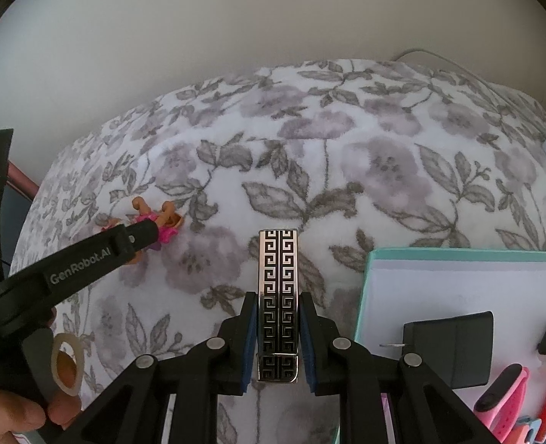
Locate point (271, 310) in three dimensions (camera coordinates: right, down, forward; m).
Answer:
(-0.001, 0.041, 0.104)

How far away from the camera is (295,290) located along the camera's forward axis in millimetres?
108

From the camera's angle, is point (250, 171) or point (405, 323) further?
point (250, 171)

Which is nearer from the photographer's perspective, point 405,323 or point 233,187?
point 405,323

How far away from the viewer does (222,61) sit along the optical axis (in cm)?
32.1

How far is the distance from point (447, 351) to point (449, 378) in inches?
0.60

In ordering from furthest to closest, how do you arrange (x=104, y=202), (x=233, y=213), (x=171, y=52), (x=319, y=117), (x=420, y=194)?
(x=171, y=52), (x=104, y=202), (x=319, y=117), (x=233, y=213), (x=420, y=194)

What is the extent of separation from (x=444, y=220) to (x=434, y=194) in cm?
2.3

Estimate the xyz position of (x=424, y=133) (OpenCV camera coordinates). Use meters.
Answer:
(0.138, -0.084, 0.173)

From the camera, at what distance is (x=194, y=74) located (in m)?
0.35

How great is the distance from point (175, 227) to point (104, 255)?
0.10 m

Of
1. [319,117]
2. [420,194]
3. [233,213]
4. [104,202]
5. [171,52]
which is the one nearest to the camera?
[420,194]

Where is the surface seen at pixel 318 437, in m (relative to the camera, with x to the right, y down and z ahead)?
(0.028, 0.131, 0.097)

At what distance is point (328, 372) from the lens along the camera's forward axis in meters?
0.06

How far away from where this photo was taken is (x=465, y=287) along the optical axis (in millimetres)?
110

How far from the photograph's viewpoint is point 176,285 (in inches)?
6.79

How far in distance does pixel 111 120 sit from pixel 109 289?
0.43 m

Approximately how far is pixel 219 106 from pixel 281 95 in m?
0.08

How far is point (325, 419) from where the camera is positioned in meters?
0.10

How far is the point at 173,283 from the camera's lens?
174 mm

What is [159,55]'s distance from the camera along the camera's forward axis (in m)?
0.31

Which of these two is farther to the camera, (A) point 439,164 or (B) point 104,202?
(B) point 104,202

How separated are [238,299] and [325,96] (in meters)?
0.22
